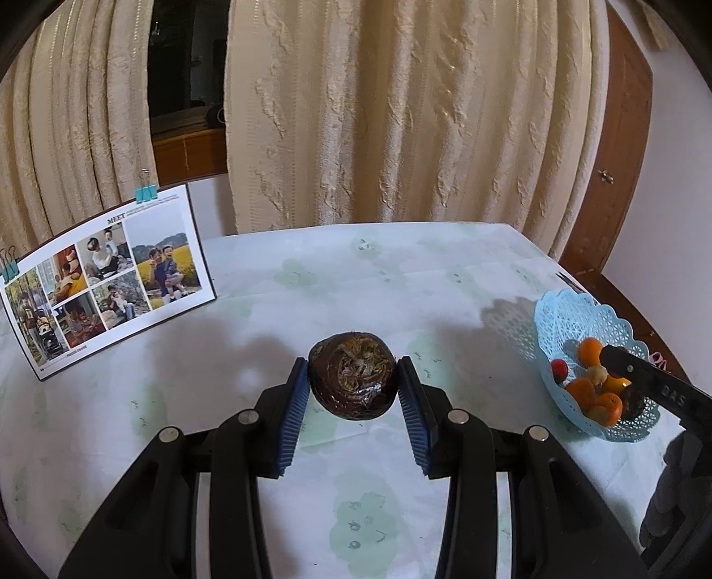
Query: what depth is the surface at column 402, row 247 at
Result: 16.5 inches
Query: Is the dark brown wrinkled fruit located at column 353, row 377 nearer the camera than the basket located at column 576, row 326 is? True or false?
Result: true
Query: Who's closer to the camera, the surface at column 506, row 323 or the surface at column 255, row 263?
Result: the surface at column 506, row 323
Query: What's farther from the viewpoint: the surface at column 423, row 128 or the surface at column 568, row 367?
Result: the surface at column 423, row 128
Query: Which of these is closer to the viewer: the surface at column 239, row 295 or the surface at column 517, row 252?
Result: the surface at column 239, row 295
